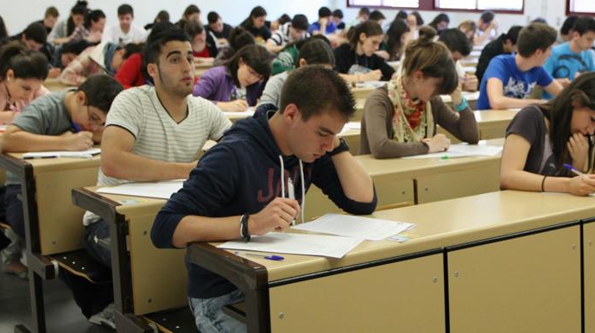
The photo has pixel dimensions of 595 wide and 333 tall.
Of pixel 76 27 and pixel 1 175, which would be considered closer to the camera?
pixel 1 175

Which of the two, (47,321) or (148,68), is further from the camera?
(47,321)

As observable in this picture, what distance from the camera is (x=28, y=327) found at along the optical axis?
147 inches

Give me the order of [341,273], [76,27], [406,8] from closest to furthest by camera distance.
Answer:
[341,273] → [76,27] → [406,8]

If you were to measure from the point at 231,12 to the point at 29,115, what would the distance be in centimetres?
1267

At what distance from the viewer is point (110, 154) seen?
3010 millimetres

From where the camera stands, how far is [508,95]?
530 centimetres

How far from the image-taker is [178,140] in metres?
3.20

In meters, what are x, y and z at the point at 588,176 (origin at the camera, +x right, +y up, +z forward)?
(0.93, -0.03, 2.75)

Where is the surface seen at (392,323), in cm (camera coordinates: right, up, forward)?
(24, -40, 221)

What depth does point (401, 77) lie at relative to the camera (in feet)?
12.1

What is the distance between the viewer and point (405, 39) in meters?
8.33

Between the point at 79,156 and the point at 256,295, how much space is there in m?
1.68

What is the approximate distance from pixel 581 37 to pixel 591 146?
3559mm

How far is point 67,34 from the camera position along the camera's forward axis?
1102 cm

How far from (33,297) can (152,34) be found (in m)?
1.10

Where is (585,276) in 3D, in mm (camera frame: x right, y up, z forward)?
(878, -335, 2608)

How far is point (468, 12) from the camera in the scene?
14.5 metres

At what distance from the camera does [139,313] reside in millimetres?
2763

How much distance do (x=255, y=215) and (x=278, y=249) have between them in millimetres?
110

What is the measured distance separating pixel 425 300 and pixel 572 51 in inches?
178

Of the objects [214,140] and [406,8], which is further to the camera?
[406,8]

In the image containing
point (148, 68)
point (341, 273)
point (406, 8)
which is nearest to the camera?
point (341, 273)
